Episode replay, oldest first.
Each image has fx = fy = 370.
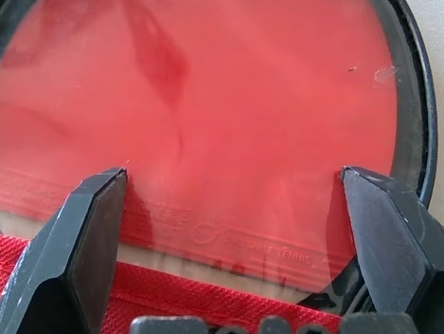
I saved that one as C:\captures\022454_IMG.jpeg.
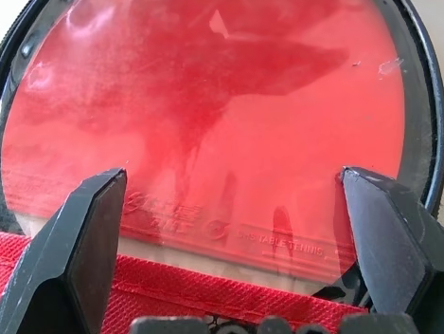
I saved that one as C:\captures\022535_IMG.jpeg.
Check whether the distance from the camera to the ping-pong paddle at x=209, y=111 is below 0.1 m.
nope
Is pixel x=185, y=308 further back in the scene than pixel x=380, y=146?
nope
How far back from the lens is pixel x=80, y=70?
From the lens, pixel x=80, y=70 is about 0.154 m away.
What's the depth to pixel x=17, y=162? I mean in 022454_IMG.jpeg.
In camera coordinates, pixel x=17, y=162 has a depth of 0.136 m.
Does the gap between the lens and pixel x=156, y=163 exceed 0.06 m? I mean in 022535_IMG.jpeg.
yep
